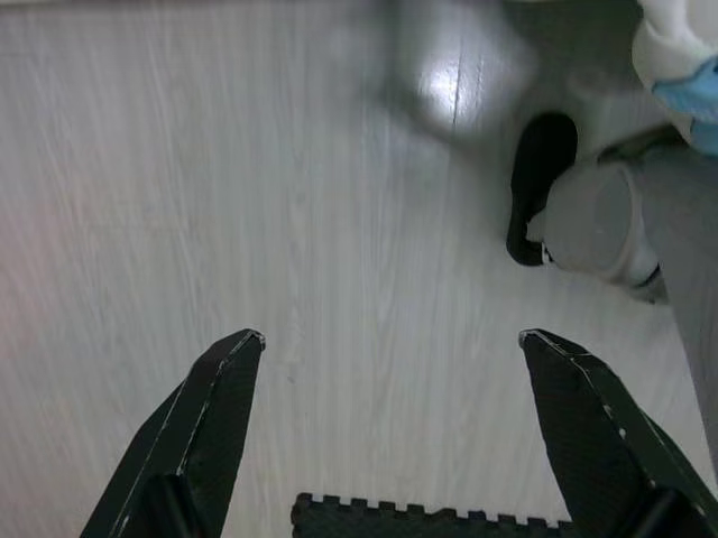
The depth of the spot at pixel (49, 518) is 94.2cm.
The picture puts the spot at pixel (259, 98) at a depth of 57.8cm.
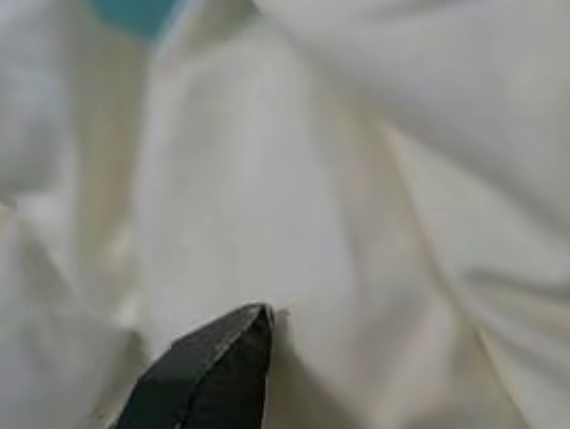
The depth of the spot at pixel (412, 151) is 10.5cm.
The picture puts the spot at pixel (376, 359) at a depth of 10.9cm.
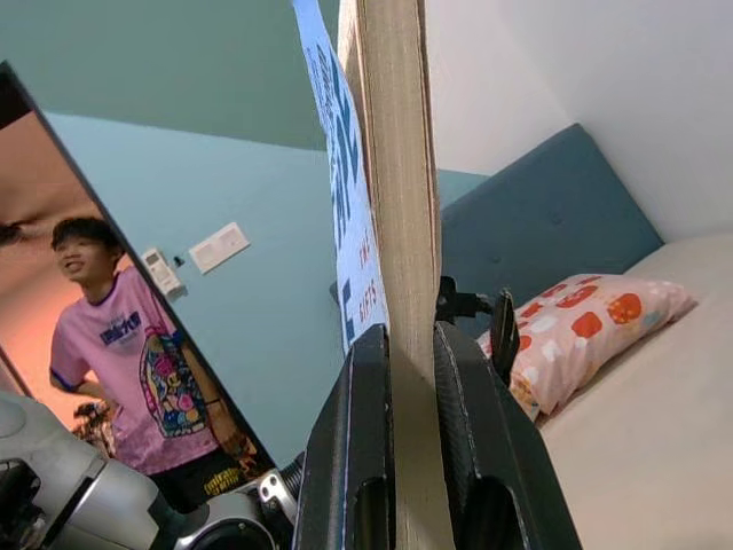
The depth of the spot at pixel (417, 402) is 9.8cm.
The picture puts the spot at pixel (648, 307) at a depth of 87.6cm.
